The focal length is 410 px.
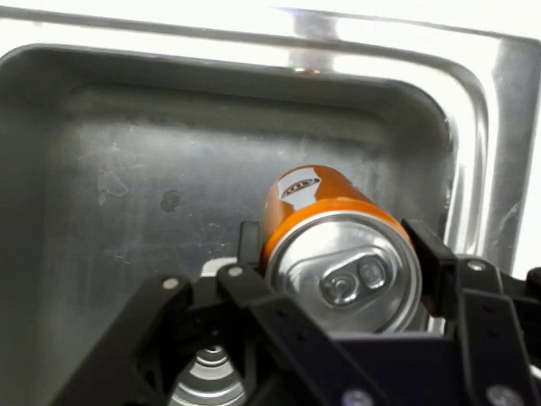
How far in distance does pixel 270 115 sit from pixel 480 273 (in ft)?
1.06

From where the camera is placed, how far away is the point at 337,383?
0.243ft

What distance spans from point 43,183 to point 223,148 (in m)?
0.19

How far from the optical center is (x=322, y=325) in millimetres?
152

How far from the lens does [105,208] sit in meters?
0.43

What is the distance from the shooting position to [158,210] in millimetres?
434

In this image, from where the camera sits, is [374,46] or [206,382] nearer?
[374,46]

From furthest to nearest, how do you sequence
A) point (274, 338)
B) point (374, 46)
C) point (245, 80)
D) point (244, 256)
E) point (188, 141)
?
point (188, 141) → point (245, 80) → point (374, 46) → point (244, 256) → point (274, 338)

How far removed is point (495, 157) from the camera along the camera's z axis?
11.85 inches

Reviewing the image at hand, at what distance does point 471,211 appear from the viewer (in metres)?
0.30

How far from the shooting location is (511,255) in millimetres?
302

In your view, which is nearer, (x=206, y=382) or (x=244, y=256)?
(x=244, y=256)

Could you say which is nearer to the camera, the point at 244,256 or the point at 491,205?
the point at 244,256

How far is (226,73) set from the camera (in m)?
0.31

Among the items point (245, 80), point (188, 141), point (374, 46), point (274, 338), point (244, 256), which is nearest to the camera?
point (274, 338)

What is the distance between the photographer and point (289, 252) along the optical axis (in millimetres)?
150

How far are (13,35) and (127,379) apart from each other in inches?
12.04

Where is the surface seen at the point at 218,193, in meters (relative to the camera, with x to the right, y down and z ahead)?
(-0.055, -0.010, 0.433)

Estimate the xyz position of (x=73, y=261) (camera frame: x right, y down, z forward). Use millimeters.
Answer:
(-212, 63, 437)

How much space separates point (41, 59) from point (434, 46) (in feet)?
0.95

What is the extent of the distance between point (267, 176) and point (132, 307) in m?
0.33

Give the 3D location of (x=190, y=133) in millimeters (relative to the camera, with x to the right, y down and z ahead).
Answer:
(-84, -72, 427)

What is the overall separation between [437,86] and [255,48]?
13.3cm
